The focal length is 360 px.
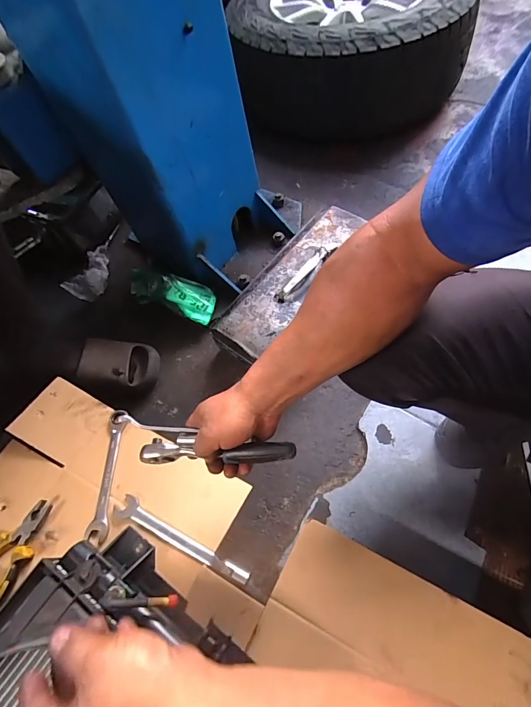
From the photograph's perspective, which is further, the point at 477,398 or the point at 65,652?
the point at 477,398

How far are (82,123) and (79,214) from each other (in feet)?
1.39

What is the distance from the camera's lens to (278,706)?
9.43 inches

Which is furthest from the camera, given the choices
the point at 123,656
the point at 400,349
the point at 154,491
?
the point at 154,491

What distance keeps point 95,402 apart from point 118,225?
0.56m

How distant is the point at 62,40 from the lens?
0.50m

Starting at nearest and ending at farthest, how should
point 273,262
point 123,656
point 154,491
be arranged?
point 123,656 → point 154,491 → point 273,262

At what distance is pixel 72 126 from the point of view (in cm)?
63.5

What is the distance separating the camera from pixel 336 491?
63.0 cm

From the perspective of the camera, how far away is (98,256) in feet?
3.15

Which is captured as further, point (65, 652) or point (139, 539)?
point (139, 539)

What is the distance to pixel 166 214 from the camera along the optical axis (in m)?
0.73

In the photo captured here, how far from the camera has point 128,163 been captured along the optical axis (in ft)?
2.10

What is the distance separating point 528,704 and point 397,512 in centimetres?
27.1

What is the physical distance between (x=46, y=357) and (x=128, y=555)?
40.4 centimetres

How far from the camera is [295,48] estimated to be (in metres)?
0.92

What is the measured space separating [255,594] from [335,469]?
24.1cm

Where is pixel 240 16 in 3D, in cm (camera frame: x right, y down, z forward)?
(-6.0, -94.7, 104.1)

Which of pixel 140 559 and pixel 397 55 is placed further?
pixel 397 55

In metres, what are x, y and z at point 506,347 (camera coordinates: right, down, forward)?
(0.283, -0.007, 0.387)

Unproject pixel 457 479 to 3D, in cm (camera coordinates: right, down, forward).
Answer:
(35.1, 22.7, 60.5)

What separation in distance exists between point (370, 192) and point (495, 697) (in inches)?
41.56

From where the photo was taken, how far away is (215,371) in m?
0.80
